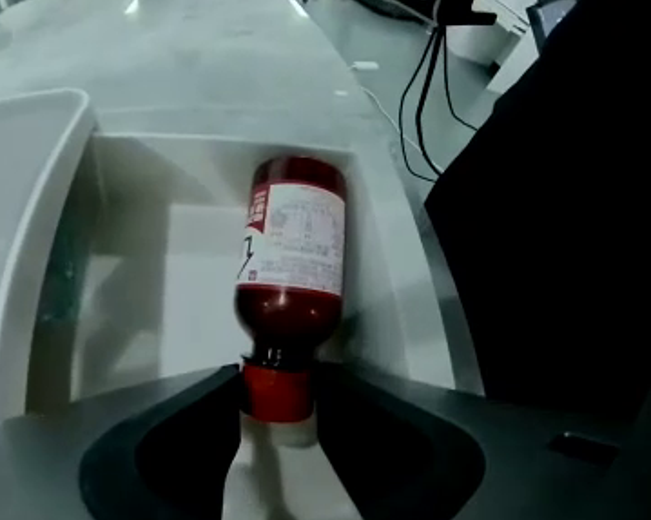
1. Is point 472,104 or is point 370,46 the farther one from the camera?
point 472,104
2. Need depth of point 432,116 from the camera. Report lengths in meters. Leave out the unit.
2.40
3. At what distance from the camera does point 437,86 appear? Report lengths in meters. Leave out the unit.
2.69
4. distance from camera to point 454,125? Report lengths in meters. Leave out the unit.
2.45
